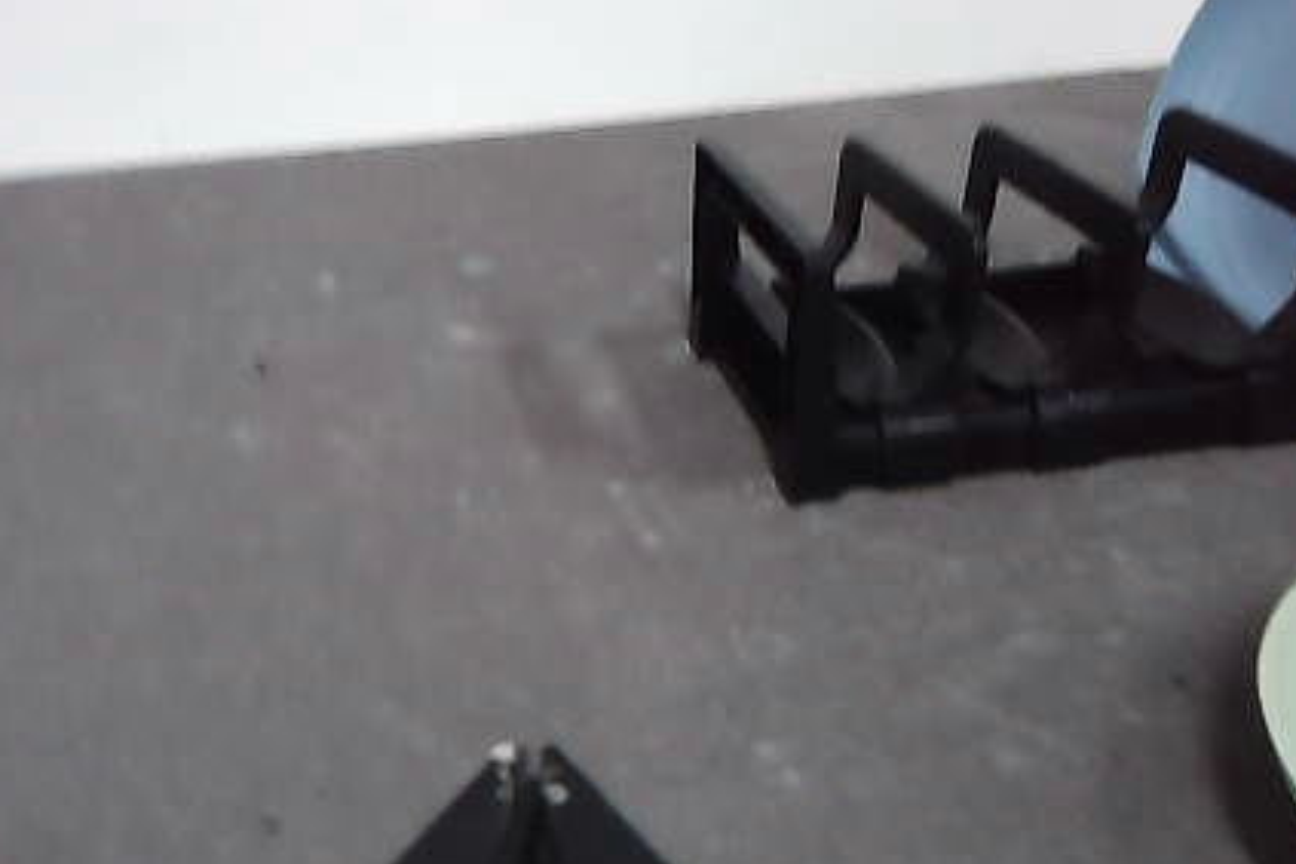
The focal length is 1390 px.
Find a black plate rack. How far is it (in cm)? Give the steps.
Location: (945, 372)
Edge pixels: (1076, 173), (1097, 458)
Size in the image = √((1097 − 1076)² + (458 − 173)²) = 286 px
Physical size ≈ 8.8 cm
Depth = focal length × physical size / size in the image = 1390 × 8.8 / 286 = 42.8 cm
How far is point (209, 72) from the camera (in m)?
0.721
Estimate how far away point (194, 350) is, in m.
0.525
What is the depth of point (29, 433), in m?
0.473
